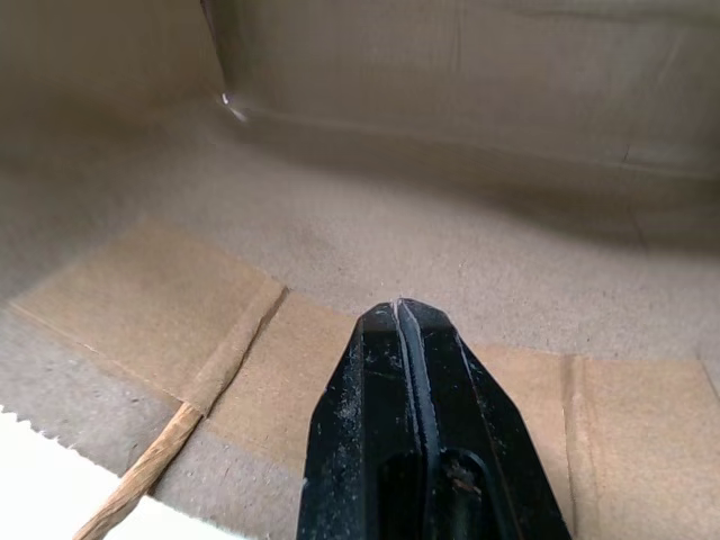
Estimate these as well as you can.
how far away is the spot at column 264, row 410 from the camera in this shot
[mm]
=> 111 mm.
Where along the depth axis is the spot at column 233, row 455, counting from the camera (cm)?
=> Roughly 10.1 cm from the viewpoint.
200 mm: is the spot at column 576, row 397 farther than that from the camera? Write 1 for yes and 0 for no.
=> 0
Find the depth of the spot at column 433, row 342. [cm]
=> I'd estimate 7.7 cm.
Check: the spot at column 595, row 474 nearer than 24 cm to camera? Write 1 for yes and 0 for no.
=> 1
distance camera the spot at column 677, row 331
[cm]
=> That's 13.7 cm.
